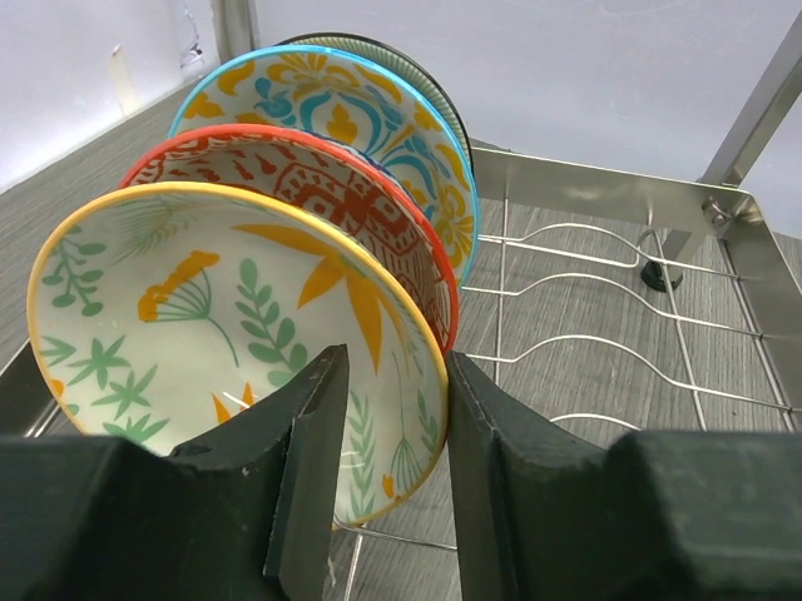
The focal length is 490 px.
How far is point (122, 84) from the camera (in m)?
0.406
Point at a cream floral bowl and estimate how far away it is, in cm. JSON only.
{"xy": [321, 90], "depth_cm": 18.4}
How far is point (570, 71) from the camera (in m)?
0.407
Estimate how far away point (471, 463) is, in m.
0.093
